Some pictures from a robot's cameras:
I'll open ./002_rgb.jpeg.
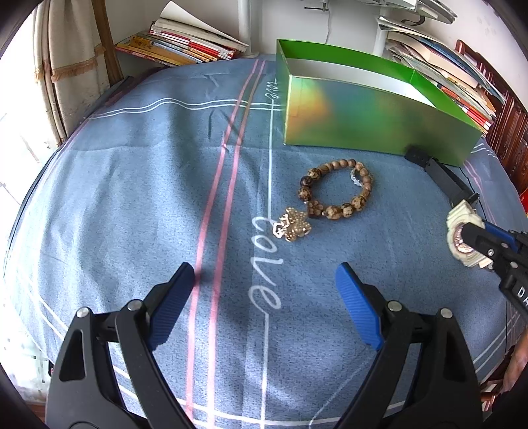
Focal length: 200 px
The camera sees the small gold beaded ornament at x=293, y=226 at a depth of 5.1 inches.
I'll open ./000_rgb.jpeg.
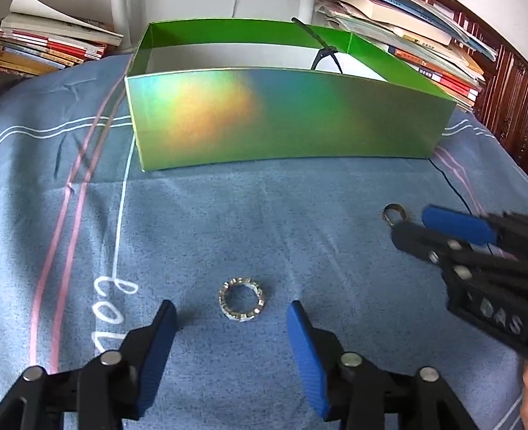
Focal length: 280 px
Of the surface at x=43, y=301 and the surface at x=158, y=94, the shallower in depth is the surface at x=43, y=301.
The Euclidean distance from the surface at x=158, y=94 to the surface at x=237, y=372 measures 5.9 inches.
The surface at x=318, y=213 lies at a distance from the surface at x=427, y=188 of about 4.9 inches.
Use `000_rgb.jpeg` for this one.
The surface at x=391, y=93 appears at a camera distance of 6.9 inches.
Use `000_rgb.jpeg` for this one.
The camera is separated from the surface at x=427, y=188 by 8.5 inches.
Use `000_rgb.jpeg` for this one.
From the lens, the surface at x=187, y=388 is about 3.8 inches away.
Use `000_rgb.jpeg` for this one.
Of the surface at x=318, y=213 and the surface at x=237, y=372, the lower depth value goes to the surface at x=237, y=372.
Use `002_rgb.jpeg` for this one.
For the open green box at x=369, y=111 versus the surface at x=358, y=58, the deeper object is the surface at x=358, y=58.
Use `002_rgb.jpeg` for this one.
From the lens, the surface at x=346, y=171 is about 6.8 inches away.
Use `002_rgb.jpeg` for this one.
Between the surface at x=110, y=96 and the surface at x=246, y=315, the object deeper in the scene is the surface at x=110, y=96.
